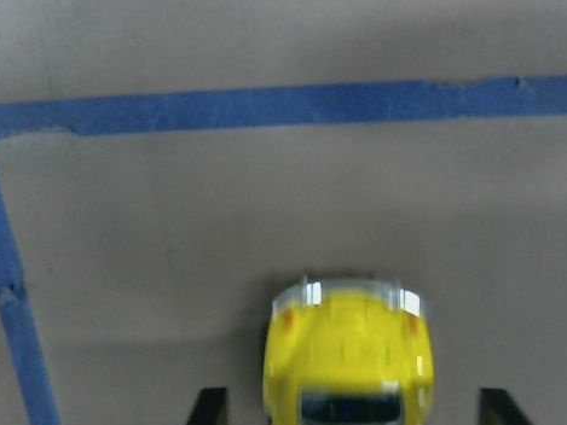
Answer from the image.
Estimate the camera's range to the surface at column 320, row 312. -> About 14.8cm
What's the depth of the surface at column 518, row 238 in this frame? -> About 15.2cm
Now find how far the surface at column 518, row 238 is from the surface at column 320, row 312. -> About 5.8cm
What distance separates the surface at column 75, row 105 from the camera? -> About 14.8cm
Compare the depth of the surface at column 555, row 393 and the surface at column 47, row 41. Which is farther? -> The surface at column 555, row 393
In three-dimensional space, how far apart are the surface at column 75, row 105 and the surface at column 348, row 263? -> About 8.5cm
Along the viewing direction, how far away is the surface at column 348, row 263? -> About 15.9cm
